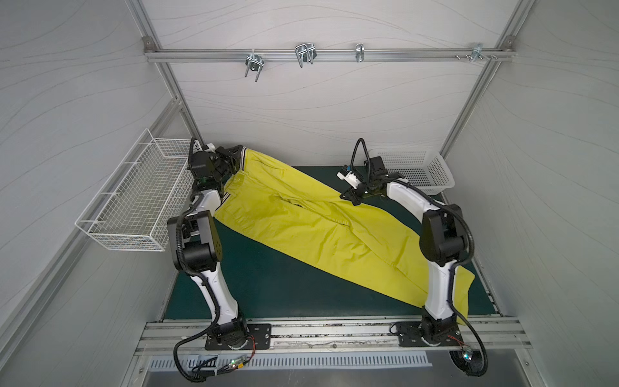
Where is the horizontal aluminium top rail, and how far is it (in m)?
(458, 52), 0.796 m
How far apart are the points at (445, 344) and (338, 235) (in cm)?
48.9
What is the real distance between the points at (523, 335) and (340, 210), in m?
0.729
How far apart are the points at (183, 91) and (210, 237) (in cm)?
70.0
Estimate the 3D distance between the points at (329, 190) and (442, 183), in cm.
55.4
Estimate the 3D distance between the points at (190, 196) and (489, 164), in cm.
105.1
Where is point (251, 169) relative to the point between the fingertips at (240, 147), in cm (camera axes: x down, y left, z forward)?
8.3, -3.2, 2.8
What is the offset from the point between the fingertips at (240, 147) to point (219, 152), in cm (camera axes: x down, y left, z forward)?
3.6, 4.4, -9.3
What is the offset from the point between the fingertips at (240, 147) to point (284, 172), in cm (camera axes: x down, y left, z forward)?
9.7, -16.5, 1.3
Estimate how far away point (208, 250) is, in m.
0.540
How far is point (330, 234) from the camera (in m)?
0.978
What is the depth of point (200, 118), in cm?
108.6
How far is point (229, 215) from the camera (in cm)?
104.1
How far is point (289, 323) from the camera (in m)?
0.784
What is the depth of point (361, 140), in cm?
81.0
